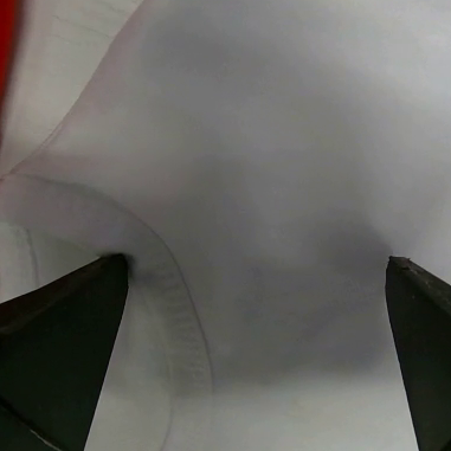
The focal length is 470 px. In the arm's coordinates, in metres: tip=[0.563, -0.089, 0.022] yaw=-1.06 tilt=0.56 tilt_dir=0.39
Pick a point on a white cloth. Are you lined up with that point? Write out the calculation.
White cloth: pixel (328, 100)
Spot straight below the gripper: (253, 261)
Offset right in the image: about 0.022 m
Offset up in the image: about 0.052 m
Image right, in the arm's axes = (cos(yaw), sin(yaw)) = (cos(-1.06), sin(-1.06)) = (0.489, -0.872)
Image up, in the arm's axes = (-sin(yaw), cos(yaw)) = (0.872, 0.489)
Move = offset right * image right + offset up * image up = 0.022 * (0.489, -0.872) + 0.052 * (0.872, 0.489) = (0.056, 0.006) m
Target = tip + move = (0.563, -0.089) + (0.056, 0.006) = (0.619, -0.083) m
Length of the move = sqrt(0.056^2 + 0.006^2) = 0.056 m
Lined up (within 0.02 m)? 0.056 >= 0.02, so no
